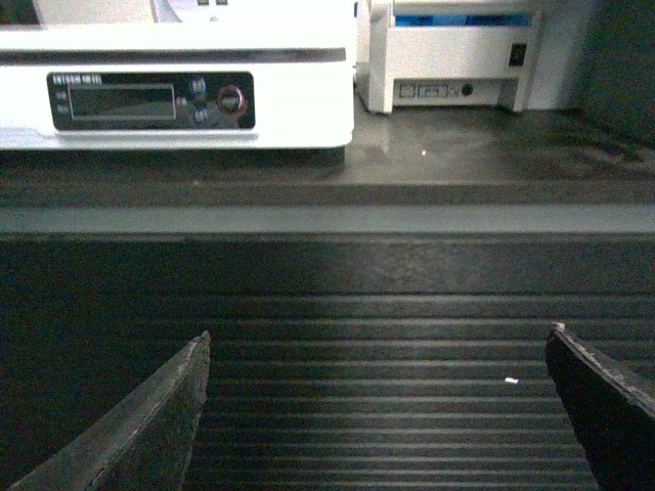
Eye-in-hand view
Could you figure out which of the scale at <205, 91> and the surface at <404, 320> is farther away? the surface at <404, 320>
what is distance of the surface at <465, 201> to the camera roughly 27.9 cm
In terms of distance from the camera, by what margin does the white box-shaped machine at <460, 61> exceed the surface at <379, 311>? roughly 10.1 cm
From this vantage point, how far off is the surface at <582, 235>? roughly 29.4 cm
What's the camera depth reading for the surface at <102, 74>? roughly 26.2 cm
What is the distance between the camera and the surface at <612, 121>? roughly 39.1 cm
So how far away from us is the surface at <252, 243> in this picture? roughly 29.2 cm
